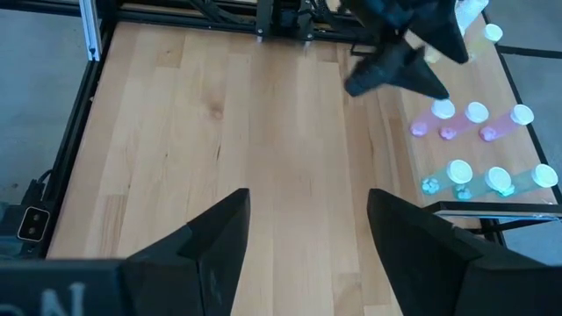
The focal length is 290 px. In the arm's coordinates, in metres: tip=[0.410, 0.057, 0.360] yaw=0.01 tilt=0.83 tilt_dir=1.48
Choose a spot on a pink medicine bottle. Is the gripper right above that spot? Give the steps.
Pink medicine bottle: at (428, 121)
Going straight down, the gripper lands at: (261, 273)
Offset right in the image ~ 0.207 m
Offset up in the image ~ 0.176 m
Image right, in the arm's axes = (cos(yaw), sin(yaw)) = (cos(0.01), sin(0.01)) = (1.000, 0.010)
Image up, in the arm's axes = (-sin(yaw), cos(yaw)) = (-0.010, 1.000)
Move = offset right * image right + offset up * image up = 0.207 * (1.000, 0.010) + 0.176 * (-0.010, 1.000) = (0.205, 0.178) m
Goal = tip + move = (0.410, 0.057) + (0.205, 0.178) = (0.615, 0.235) m
Distance to move = sqrt(0.205**2 + 0.178**2) = 0.271 m
Lined up (within 0.02 m)? 0.271 >= 0.02, so no
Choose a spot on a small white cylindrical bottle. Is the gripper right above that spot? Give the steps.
Small white cylindrical bottle: at (455, 175)
Going straight down, the gripper lands at: (261, 273)
Offset right in the image ~ 0.203 m
Offset up in the image ~ 0.088 m
Image right, in the arm's axes = (cos(yaw), sin(yaw)) = (cos(0.01), sin(0.01)) = (1.000, 0.010)
Image up, in the arm's axes = (-sin(yaw), cos(yaw)) = (-0.010, 1.000)
Move = offset right * image right + offset up * image up = 0.203 * (1.000, 0.010) + 0.088 * (-0.010, 1.000) = (0.202, 0.090) m
Goal = tip + move = (0.410, 0.057) + (0.202, 0.090) = (0.612, 0.147) m
Distance to move = sqrt(0.202**2 + 0.090**2) = 0.221 m
Lined up (within 0.02 m)? 0.221 >= 0.02, so no
